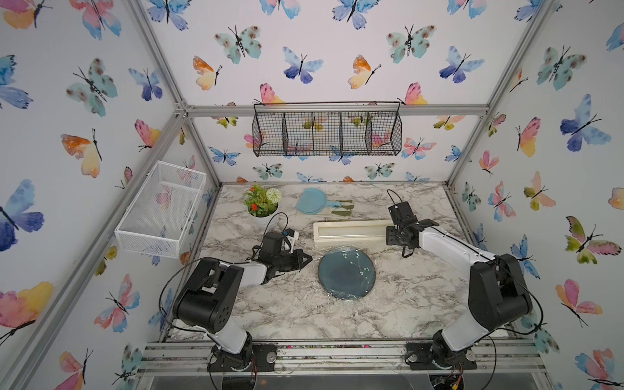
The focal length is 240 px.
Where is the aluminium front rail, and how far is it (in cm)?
(524, 357), 76.2 cm
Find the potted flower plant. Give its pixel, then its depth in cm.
(263, 205), 90.4 cm
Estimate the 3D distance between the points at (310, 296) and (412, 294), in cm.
36.8
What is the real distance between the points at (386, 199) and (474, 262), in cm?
69.1
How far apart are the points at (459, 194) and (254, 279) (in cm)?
105.7
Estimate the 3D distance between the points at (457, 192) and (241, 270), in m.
1.124
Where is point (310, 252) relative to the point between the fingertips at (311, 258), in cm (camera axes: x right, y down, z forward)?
-0.8, -1.0, 6.6
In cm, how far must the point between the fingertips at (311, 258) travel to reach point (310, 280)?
8.3
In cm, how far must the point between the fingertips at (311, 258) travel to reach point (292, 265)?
11.2
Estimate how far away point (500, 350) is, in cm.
79.0
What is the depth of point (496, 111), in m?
0.938
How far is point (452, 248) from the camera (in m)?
0.554
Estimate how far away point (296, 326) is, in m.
0.816
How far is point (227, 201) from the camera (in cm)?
116.5
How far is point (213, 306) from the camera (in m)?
0.459
